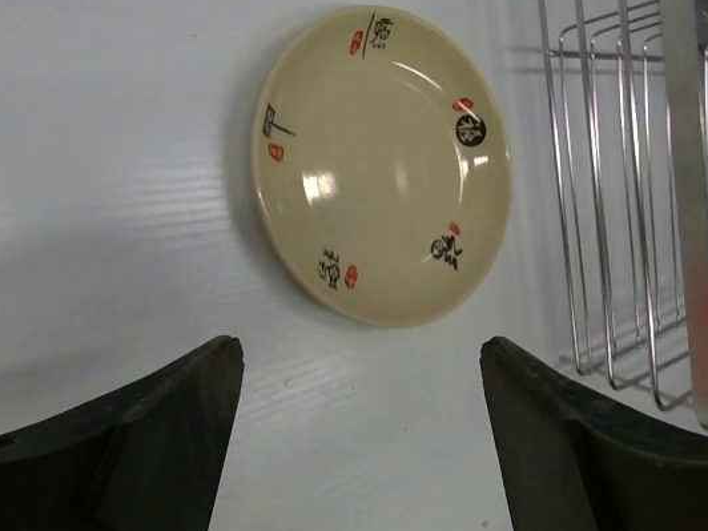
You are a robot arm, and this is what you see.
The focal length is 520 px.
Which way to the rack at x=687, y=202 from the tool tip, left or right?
Right.
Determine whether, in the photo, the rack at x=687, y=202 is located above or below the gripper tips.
Above.
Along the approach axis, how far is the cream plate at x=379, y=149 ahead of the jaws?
About 13 cm.
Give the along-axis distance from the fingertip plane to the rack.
About 9 cm.
